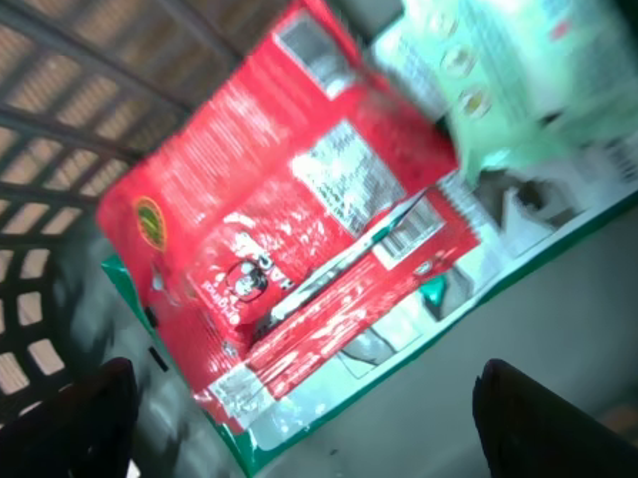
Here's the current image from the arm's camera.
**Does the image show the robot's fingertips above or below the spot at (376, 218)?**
below

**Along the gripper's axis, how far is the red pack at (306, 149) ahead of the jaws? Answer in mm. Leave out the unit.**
123

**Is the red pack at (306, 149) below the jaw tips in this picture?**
no

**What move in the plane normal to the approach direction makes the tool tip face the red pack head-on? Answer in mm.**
right 2, up 12

